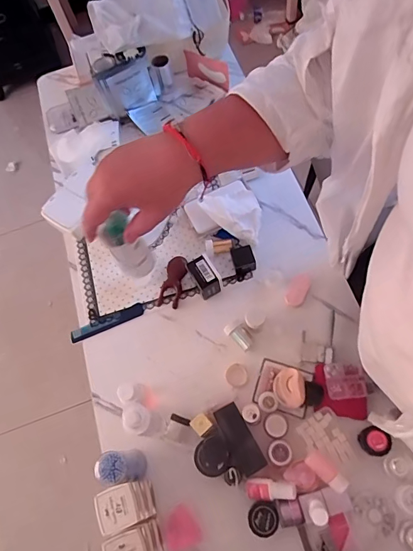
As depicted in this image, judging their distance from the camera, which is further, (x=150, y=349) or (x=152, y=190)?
(x=150, y=349)

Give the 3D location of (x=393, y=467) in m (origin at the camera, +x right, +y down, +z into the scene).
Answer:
(0.244, 0.250, 0.527)

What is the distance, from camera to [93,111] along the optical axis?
0.84 meters

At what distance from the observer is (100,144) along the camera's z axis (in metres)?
0.82

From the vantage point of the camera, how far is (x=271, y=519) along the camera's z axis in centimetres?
51.6

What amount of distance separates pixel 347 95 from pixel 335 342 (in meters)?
0.38

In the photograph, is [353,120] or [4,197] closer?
[353,120]

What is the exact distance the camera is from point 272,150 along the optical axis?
0.42 meters

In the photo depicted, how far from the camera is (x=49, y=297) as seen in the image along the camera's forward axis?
1.53m

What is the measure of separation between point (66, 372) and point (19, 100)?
52.51 inches

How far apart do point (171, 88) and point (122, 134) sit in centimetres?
16.1

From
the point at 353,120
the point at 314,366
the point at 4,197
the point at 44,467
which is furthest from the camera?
the point at 4,197

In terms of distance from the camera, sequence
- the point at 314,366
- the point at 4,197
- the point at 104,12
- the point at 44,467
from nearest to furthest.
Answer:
the point at 314,366
the point at 104,12
the point at 44,467
the point at 4,197

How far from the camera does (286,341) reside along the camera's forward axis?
637 mm

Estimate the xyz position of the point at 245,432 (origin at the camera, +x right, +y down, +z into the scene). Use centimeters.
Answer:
(5.5, 22.1, 57.3)

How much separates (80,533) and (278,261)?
1091mm

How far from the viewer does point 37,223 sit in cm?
169.7

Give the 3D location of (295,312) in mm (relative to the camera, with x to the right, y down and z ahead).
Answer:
(142, 59, 649)

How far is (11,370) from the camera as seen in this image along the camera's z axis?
4.639 ft

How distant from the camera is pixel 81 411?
138.7cm

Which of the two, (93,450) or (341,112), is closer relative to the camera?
(341,112)

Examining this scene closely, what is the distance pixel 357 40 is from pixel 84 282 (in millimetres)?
551

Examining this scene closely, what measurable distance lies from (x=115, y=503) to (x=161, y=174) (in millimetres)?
383
